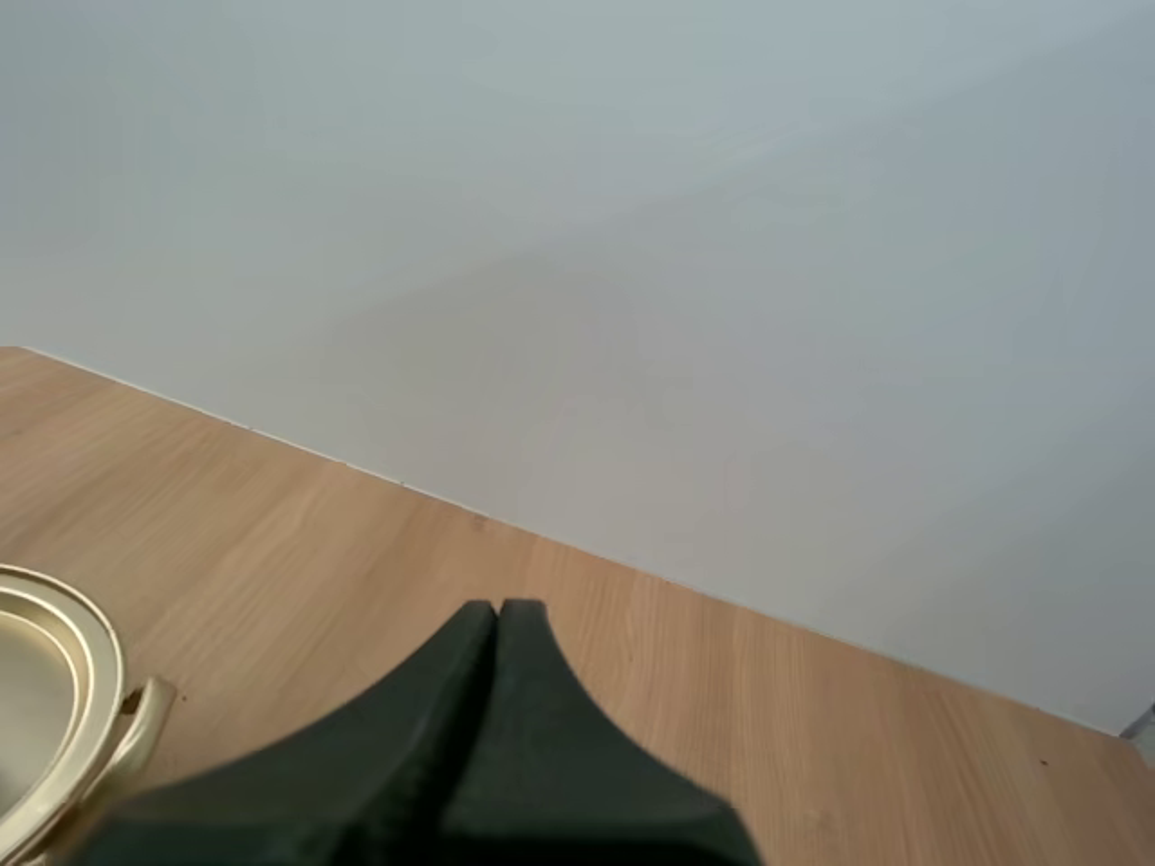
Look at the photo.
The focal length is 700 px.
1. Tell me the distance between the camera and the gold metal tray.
272 millimetres.
